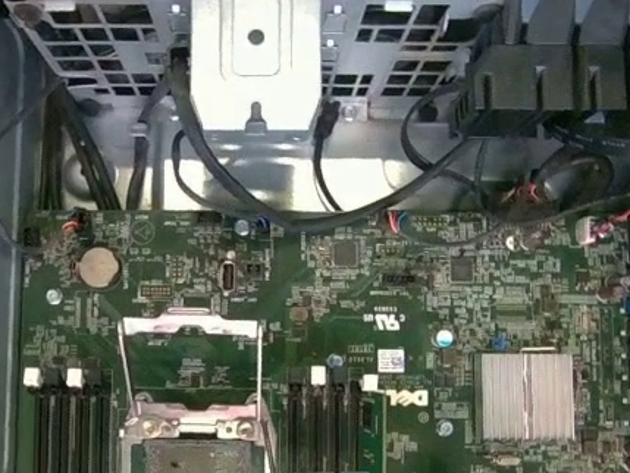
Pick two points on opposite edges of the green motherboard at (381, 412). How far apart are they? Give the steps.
Real size ≈ 29.9 cm
Edges: (21, 399), (627, 421)
Size in pixels = sqrt((627 - 21)^2 + (421 - 399)^2) = 606 px
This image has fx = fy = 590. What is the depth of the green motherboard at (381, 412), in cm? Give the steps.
Distance from the camera = focal length * real size / size in pixels = 590 * 29.9 / 606 = 29.1 cm
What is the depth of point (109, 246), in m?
0.294
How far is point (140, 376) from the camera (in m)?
0.289
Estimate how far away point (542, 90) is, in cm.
22.0
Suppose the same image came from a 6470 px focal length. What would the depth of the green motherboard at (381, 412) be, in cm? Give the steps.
Distance from the camera = focal length * real size / size in pixels = 6470 * 29.9 / 606 = 319.2 cm
